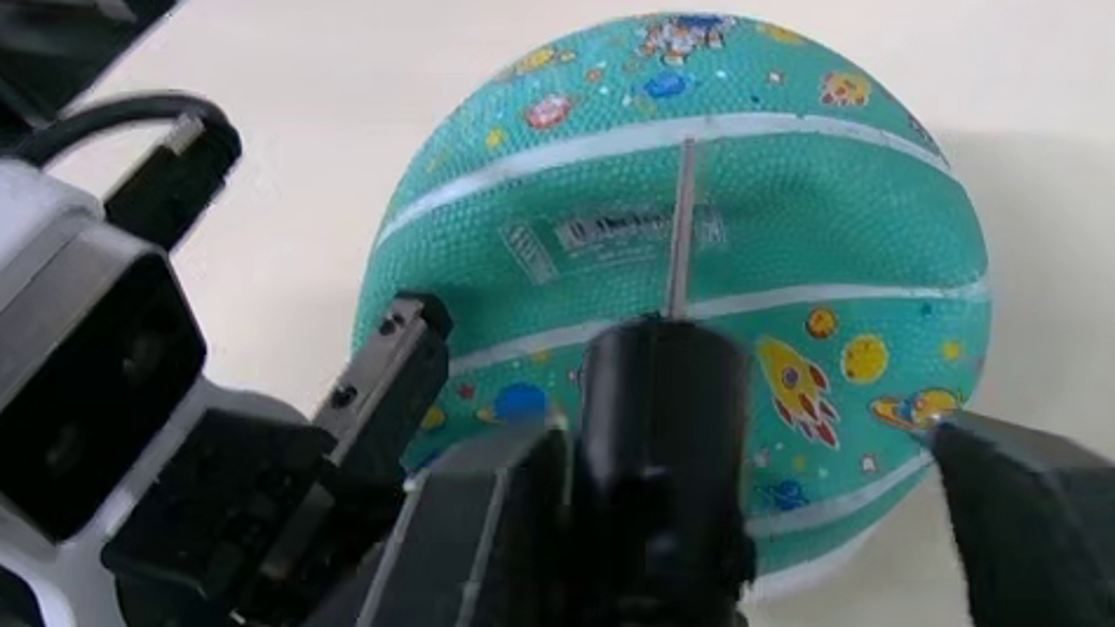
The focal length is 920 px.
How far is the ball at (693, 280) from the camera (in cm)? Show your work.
Actual span ~ 15.9 cm
Opposite edges: (401, 180), (976, 378)
Apparent span = sqrt((976 - 401)**2 + (378 - 180)**2) = 608 px
Distance from the camera = focal length * actual span / apparent span = 920 * 15.9 / 608 = 24.1 cm
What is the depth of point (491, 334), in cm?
24.4
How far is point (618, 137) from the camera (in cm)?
21.3
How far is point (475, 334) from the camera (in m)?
0.244
